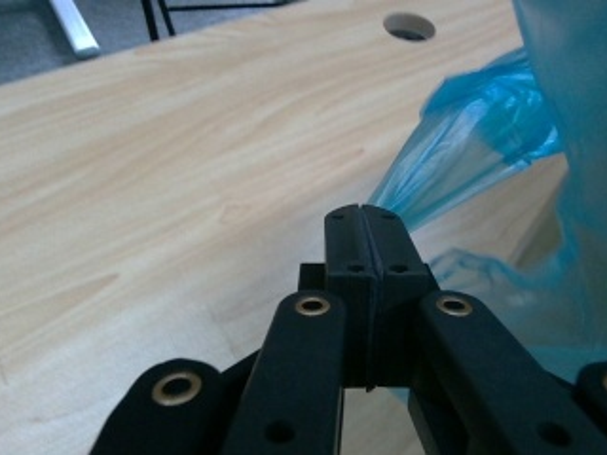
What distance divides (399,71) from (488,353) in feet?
1.07

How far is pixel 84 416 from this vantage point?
0.19m

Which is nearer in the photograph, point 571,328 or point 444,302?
point 444,302

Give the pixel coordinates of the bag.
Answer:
[478,143]

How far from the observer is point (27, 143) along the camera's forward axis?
0.28 metres

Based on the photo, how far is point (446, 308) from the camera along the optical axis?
2.96 inches

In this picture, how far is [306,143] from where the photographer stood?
292 mm

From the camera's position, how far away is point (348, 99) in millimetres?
321

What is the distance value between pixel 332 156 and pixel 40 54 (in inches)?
55.94

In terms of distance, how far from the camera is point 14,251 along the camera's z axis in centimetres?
23.5

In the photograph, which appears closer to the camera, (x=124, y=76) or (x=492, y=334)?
(x=492, y=334)

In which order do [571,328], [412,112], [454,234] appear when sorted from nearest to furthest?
[571,328], [454,234], [412,112]

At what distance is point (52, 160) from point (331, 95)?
0.20m

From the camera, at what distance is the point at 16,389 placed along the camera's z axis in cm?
19.5

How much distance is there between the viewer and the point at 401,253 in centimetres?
8.9

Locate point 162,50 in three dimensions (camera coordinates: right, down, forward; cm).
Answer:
(-11.7, -14.8, 34.6)

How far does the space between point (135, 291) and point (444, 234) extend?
7.15 inches

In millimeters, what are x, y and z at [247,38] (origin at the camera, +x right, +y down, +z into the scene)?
(-48, -165, 362)
